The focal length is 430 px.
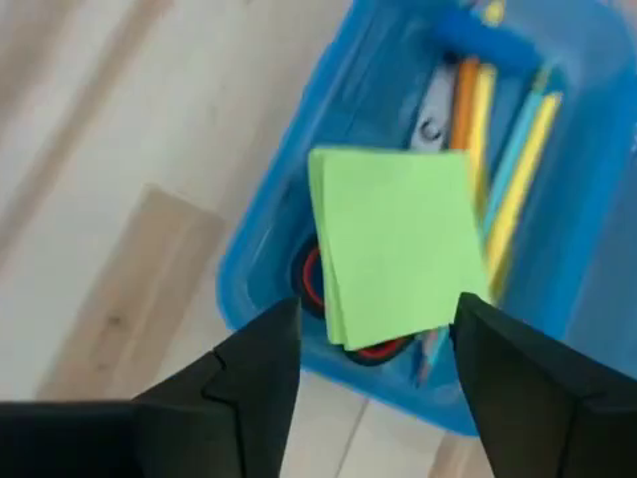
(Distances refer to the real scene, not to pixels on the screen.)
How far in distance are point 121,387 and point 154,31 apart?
155 millimetres

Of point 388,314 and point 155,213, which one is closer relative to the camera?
point 388,314

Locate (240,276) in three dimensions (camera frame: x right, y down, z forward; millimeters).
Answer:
(-33, 16, 190)

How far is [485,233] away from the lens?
209 mm

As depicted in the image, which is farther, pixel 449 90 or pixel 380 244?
pixel 449 90

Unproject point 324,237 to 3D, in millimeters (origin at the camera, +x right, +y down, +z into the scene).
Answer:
(2, -1, 159)

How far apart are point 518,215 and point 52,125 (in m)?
0.222

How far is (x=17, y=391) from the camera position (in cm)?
17.4

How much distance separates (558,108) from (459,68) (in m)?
0.061

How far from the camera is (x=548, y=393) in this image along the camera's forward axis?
2.50 inches

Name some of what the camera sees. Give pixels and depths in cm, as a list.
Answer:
- yellow pencils [527,163]: 21.6 cm
- red-handled scissors [307,275]: 18.1 cm

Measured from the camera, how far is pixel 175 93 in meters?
0.195

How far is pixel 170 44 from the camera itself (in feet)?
0.644

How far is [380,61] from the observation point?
0.216 m

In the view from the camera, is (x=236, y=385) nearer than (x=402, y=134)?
Yes

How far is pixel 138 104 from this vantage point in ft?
0.629

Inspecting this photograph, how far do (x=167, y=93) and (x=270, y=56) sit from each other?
50mm

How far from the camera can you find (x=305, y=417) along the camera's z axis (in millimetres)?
196
